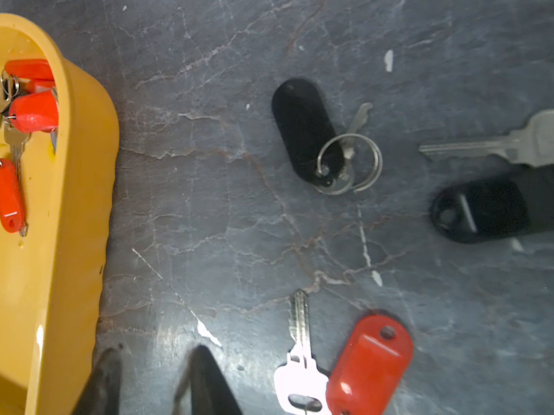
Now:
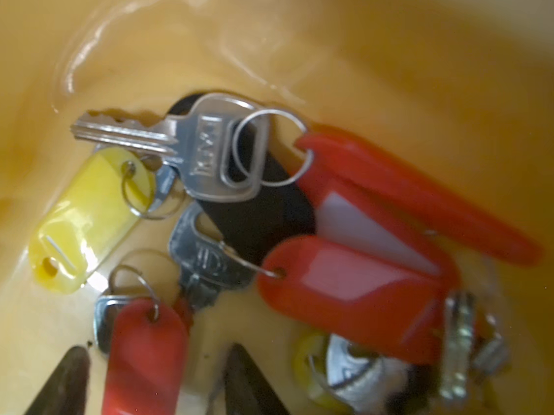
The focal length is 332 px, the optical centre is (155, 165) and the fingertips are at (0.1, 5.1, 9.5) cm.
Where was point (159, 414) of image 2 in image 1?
[17, 206]
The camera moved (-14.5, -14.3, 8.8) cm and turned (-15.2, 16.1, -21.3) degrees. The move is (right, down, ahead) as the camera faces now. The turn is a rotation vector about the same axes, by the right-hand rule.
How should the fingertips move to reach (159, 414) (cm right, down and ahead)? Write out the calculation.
Match in image 1: (17, 206)
Lens distortion: small
With the camera's turn undone = (17, 206) rotated by (15.2, -16.1, 21.3) degrees = (-104, 34)
Shift in y = 34 - 414 = -380 px
Pixels from centre = 34 - 165 = -131 px
Depth = (focal length * move down - pixels from centre * move ahead) / shift = (332 * (-14.3) - (-131) * 8.8) / (-380) = (-4747.6 - (-1152.8)) / (-380) = -3594.8 / (-380) = 9.5 cm
Right of the camera: about 0.1 cm
Down from the camera: about 6.7 cm
From the fingertips = (right, down, depth) - fingertips = (0.1, 6.7, 9.5) - (0.1, 5.1, 9.5) = (0.0, 1.6, 0.0) cm
Between the fingers? maybe
